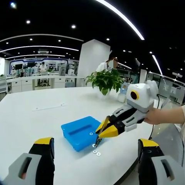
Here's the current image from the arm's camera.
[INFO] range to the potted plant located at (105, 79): 731 millimeters
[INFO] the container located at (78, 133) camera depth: 330 millimeters
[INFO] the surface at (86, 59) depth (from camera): 3143 millimeters
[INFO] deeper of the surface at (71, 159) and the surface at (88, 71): the surface at (88, 71)
